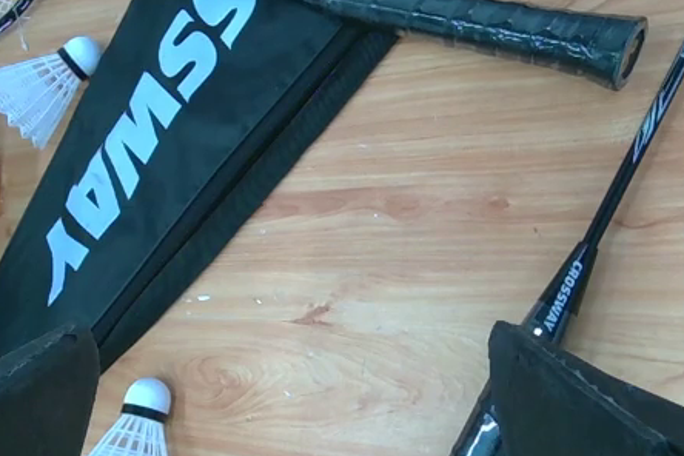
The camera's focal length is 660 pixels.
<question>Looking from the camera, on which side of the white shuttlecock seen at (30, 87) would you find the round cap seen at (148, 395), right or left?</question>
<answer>Right</answer>
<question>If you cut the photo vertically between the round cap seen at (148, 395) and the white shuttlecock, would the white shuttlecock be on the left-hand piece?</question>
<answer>Yes</answer>
